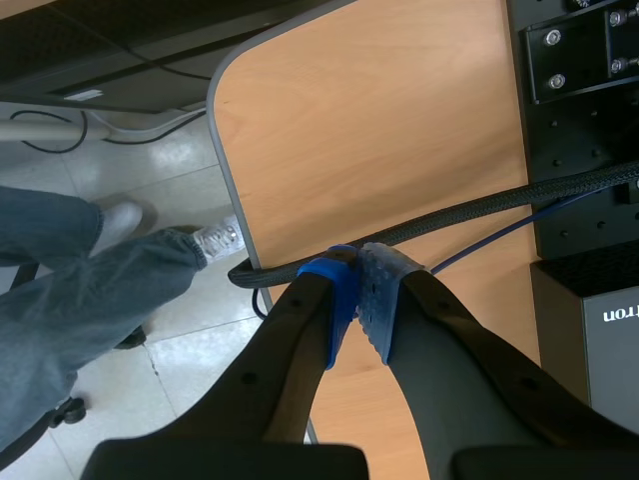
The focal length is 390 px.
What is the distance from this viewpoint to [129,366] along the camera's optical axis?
123.9cm

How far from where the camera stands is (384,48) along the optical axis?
299 mm

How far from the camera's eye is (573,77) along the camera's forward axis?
11.26 inches

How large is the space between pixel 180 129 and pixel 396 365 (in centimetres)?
106.9

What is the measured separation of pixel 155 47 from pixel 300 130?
31.4cm

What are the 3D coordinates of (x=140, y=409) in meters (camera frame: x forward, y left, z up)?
(1.284, 0.600, -0.535)

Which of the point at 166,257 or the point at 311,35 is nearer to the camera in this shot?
the point at 311,35

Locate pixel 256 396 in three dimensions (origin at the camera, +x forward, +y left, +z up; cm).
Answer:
(6.5, 1.1, -2.5)

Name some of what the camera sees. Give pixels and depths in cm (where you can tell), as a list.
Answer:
- black cable (479, 206)
- black box (590, 320): 27.1 cm

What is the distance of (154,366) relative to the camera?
123.3cm

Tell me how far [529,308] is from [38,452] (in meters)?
1.693

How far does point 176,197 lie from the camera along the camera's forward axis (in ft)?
3.596

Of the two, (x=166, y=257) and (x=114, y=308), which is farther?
(x=166, y=257)

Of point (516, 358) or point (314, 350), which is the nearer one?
point (516, 358)

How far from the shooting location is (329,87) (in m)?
0.308

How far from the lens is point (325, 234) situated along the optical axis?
340 millimetres

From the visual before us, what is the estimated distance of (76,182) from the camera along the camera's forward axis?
1.091 meters

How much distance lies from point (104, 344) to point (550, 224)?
791 millimetres
